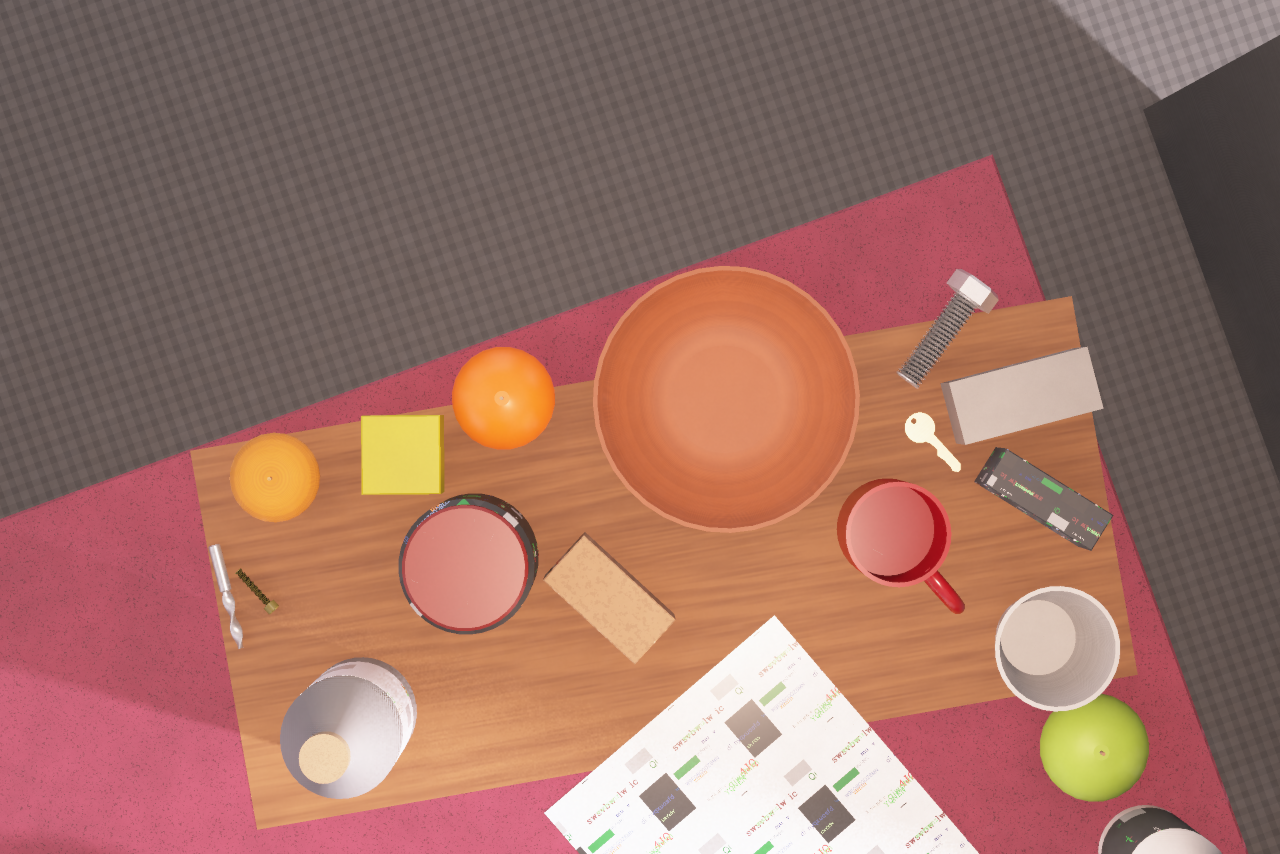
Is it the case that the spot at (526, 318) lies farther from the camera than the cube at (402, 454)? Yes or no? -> yes
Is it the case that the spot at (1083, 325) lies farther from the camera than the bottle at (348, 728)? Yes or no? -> yes
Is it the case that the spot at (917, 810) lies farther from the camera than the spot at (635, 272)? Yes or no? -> no
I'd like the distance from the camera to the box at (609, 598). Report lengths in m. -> approx. 2.26 meters
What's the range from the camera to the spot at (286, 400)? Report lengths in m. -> approx. 2.96 meters
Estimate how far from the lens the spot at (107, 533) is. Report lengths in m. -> approx. 2.32 meters
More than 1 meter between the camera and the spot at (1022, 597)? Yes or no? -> yes
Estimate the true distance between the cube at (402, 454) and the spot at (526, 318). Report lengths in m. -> approx. 0.71 meters
